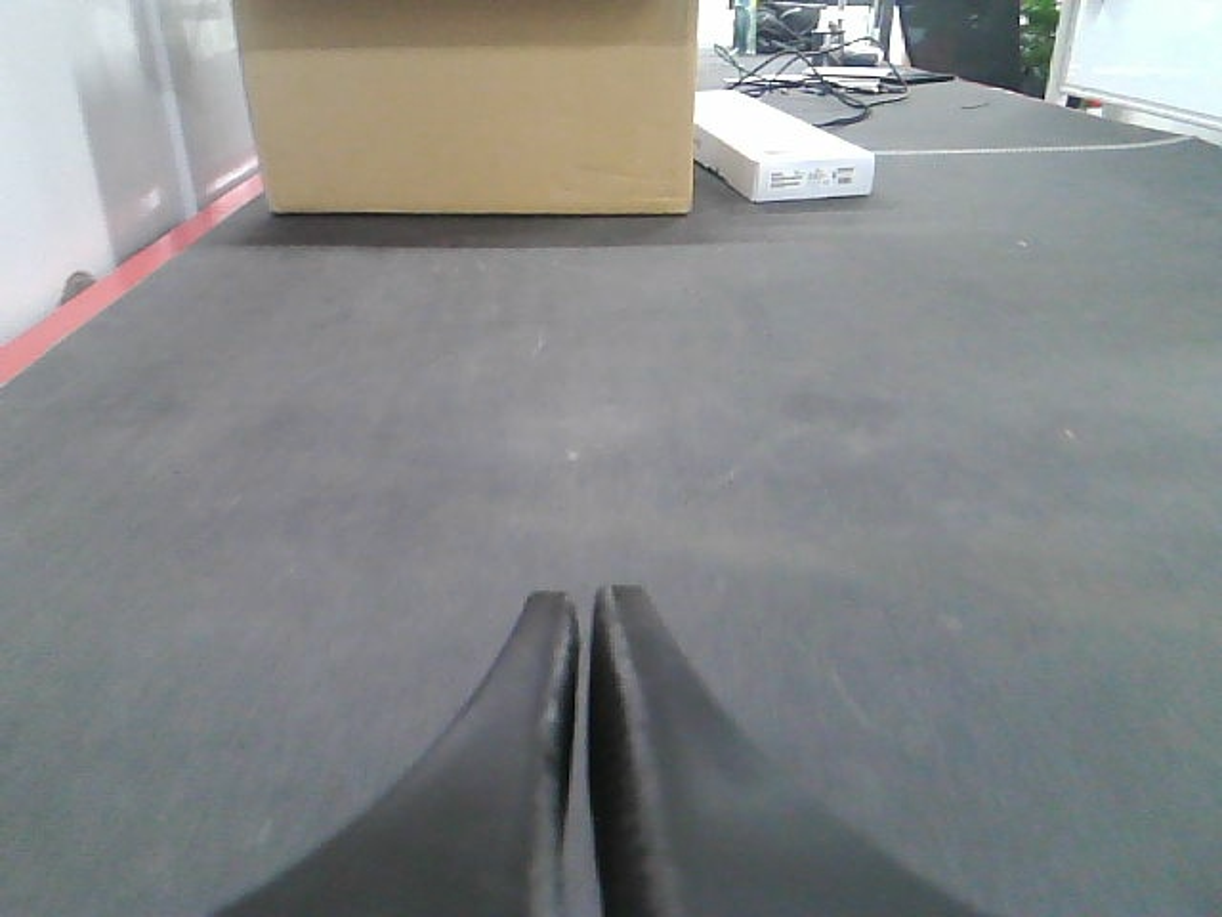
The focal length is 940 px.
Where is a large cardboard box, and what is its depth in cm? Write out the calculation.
Position in the image: (392, 106)
Endpoints: (251, 106), (692, 106)
Span in pixels = 692 - 251 = 441 px
Actual span ~ 39.5 cm
Depth = focal length * actual span / span in pixels = 940 * 39.5 / 441 = 84.2 cm
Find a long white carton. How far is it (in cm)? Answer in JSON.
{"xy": [766, 151], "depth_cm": 91.7}
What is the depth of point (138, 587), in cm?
41.3
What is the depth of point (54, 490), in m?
0.493
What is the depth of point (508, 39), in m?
0.827
